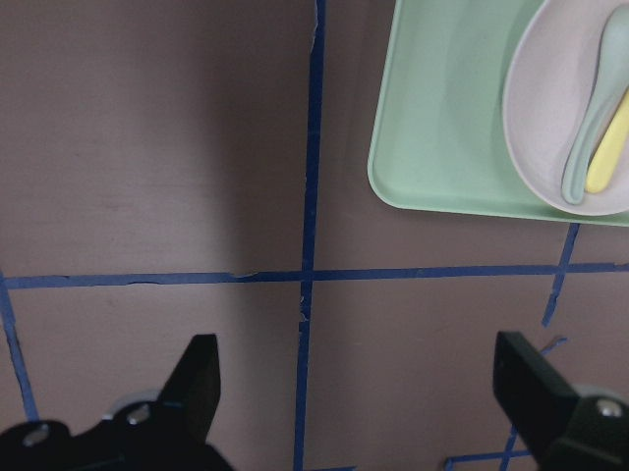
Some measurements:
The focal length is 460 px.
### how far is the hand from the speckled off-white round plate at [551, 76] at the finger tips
Close to 11.7 in.

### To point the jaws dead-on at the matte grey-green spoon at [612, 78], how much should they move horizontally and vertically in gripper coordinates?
It's 8.2 in to the right and 4.6 in up.

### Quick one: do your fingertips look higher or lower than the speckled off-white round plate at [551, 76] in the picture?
In the picture, the fingertips appear lower than the speckled off-white round plate at [551, 76].

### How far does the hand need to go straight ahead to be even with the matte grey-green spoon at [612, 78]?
The matte grey-green spoon at [612, 78]: 9.0 in.

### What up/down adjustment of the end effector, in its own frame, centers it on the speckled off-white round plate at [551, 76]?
The gripper should go 4.6 in up.

